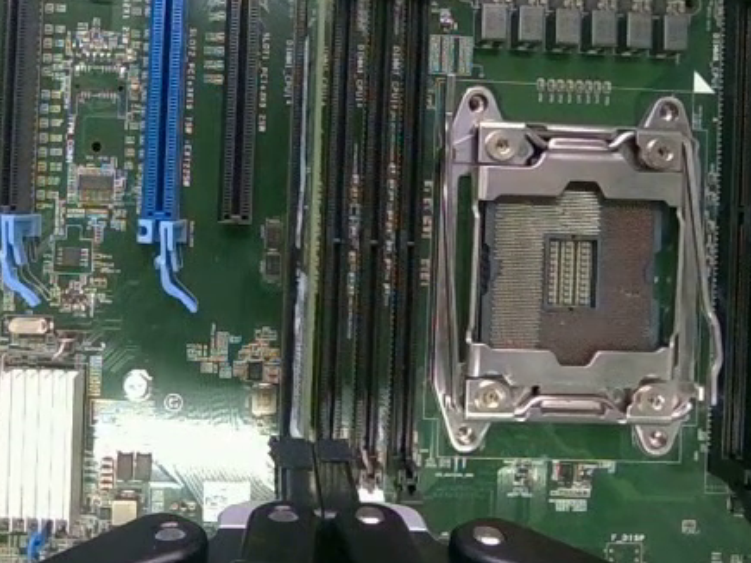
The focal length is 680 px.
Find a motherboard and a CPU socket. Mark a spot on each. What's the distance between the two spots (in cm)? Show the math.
Motherboard: at (216, 123), depth ≈ 19.3 cm
CPU socket: at (574, 282), depth ≈ 19.4 cm
Difference across the image ≈ 11.2 cm
Depth difference = 19.4 - 19.3 = 0.1 cm
Total distance = √(difference across the image² + depth difference²) = √(11.2² + 0.1²) = 11.2 cm
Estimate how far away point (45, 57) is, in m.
0.192
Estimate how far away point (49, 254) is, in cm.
19.1
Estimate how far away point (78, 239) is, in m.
0.191
